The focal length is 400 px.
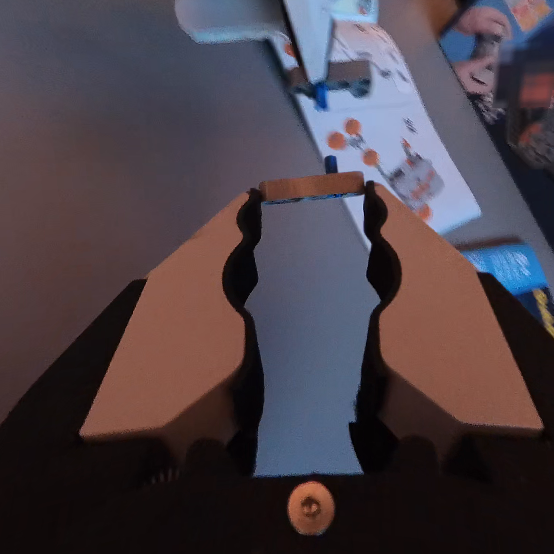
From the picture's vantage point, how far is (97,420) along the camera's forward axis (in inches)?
2.80

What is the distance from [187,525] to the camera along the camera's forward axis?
0.05 meters

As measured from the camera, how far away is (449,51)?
34.4 cm

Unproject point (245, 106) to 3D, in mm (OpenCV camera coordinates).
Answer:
(-17, -103, 232)

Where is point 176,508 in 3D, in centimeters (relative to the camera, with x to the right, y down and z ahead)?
(-1.2, 2.8, 5.6)

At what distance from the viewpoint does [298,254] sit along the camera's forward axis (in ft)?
0.72

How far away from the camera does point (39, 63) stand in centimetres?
19.0

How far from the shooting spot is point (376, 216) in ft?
0.38

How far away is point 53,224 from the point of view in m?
0.17

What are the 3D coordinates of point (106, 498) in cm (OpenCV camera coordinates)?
(-2.2, 2.9, 6.2)

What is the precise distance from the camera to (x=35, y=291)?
16.7 centimetres

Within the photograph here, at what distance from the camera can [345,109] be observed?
0.26 metres
